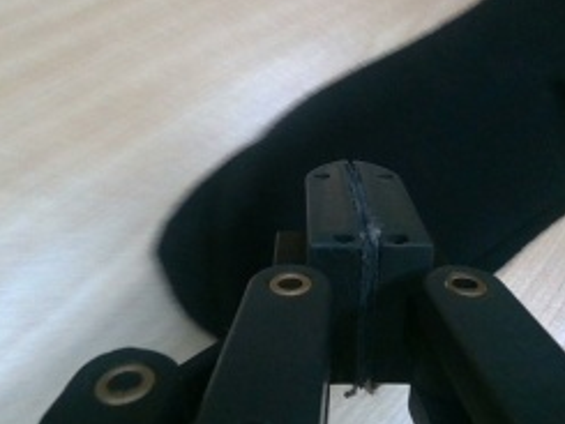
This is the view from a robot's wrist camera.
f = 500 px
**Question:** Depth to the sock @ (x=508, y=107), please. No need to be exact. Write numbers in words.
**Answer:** Nineteen centimetres.

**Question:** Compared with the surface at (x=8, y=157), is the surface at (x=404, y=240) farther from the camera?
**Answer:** No.

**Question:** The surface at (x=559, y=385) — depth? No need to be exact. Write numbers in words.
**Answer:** Five centimetres.

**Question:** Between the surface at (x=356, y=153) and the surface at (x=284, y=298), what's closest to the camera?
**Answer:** The surface at (x=284, y=298).

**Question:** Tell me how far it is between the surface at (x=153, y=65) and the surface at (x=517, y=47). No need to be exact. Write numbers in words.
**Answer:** Fifteen centimetres.

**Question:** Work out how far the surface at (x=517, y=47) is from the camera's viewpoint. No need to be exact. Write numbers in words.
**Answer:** Twenty centimetres.

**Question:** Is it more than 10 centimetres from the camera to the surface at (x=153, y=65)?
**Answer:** Yes.

